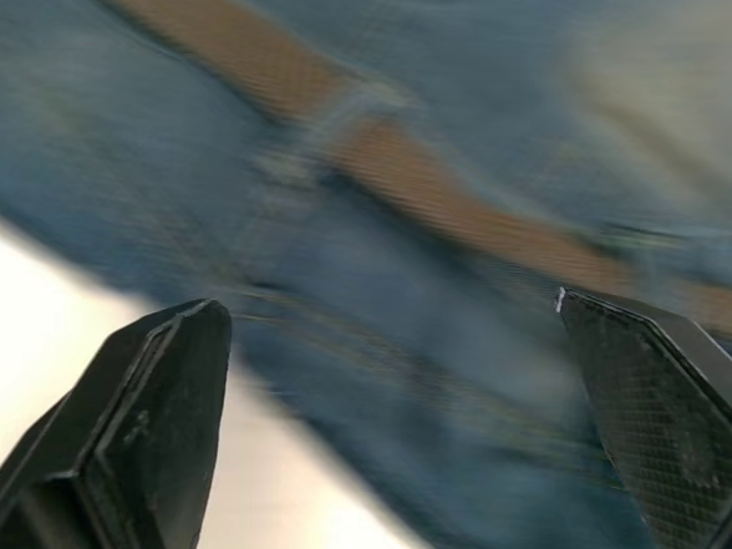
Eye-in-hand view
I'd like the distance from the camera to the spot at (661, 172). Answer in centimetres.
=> 19.2 centimetres
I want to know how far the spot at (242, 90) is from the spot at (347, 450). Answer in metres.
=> 0.129 metres
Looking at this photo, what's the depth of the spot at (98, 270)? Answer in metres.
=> 0.156 metres
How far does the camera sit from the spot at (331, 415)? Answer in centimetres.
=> 15.3 centimetres
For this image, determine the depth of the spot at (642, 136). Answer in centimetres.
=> 19.9 centimetres
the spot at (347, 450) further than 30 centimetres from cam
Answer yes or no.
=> no
